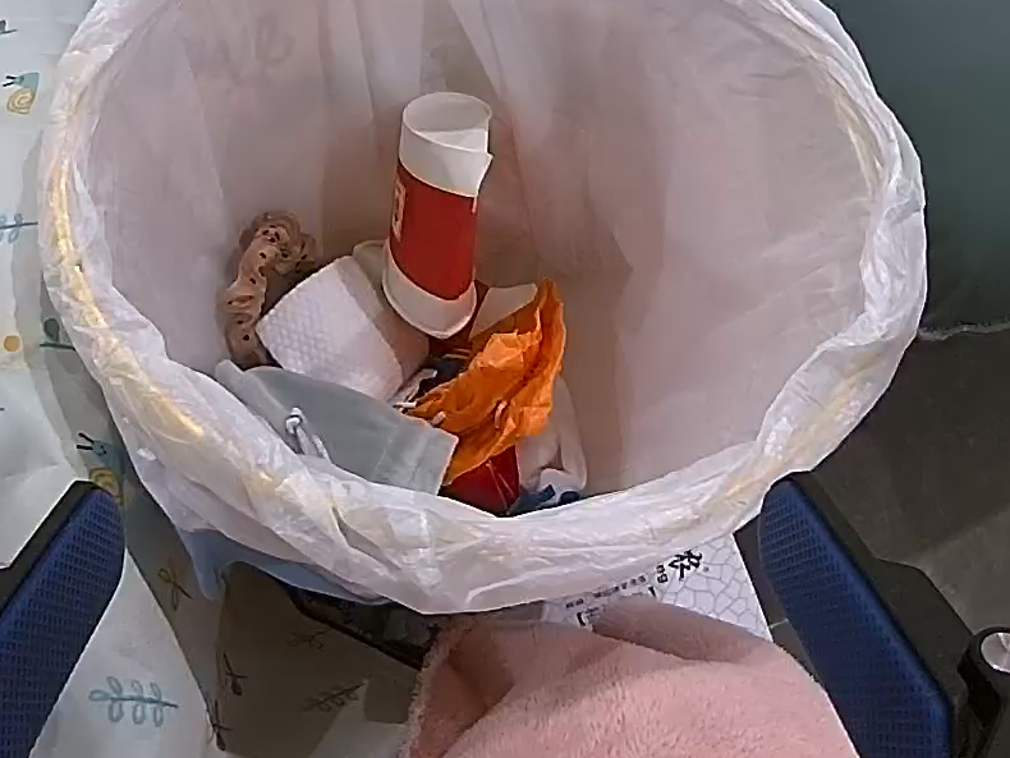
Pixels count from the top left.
Query: If y coordinates were measured upward from the bottom edge of the photo, which of the red-and-white cup or the grey drawstring pouch would have the larger y? Answer in JSON.
Result: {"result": "the red-and-white cup"}
Query: If the items were listed from top to bottom as they appear in the image, would the grey drawstring pouch come before the red-and-white cup? Answer in JSON.
Result: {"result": "no"}
Query: Is it a mistake to try to cover the white bag at <711, 180> with a cloth cut exactly to the outline of the red-and-white cup? Answer in JSON.
Result: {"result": "yes"}
Query: Would making a life-size cutout of the red-and-white cup as large as the white bag at <711, 180> really is require scaling it down? Answer in JSON.
Result: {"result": "no"}
